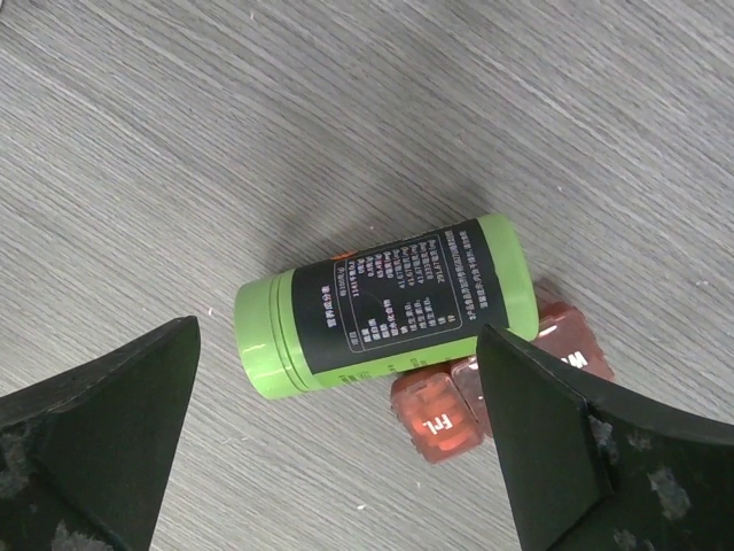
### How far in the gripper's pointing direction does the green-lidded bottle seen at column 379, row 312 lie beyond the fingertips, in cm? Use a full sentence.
Along the gripper's pointing direction, the green-lidded bottle seen at column 379, row 312 lies ahead of the fingertips by 1.8 cm.

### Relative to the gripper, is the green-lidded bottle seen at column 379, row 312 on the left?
no

